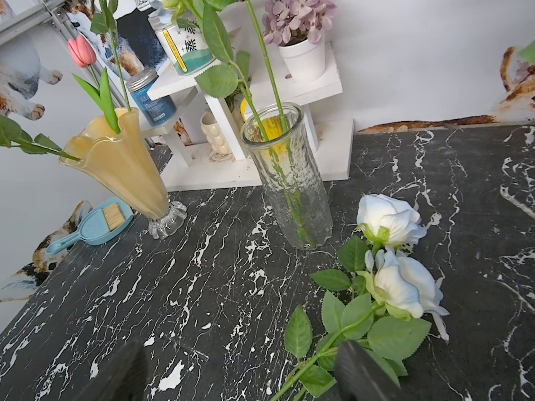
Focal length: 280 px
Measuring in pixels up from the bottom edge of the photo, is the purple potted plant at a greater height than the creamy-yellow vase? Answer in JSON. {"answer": "yes"}
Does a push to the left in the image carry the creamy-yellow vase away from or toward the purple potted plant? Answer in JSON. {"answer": "away from"}
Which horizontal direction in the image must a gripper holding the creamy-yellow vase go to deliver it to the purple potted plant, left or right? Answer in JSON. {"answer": "right"}
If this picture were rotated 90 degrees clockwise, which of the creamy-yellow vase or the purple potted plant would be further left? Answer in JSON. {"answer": "the creamy-yellow vase"}
